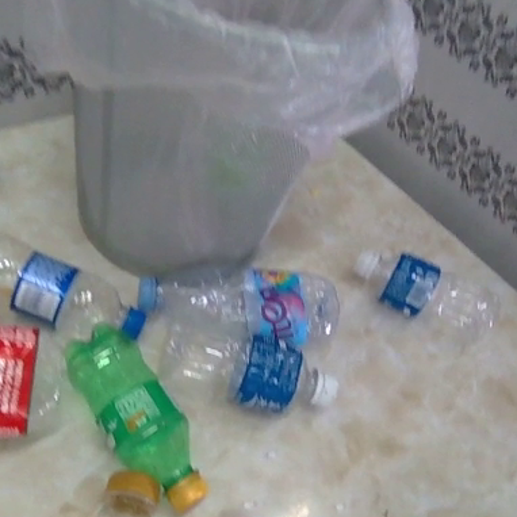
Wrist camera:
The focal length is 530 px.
Does the width of the green bottle at [131, 412] exceed 10 cm?
[A] No
[B] Yes
A
The camera is staying still. Which way should the green bottle at [131, 412] move so it's centred from side to side in the photo?
[A] right
[B] left
A
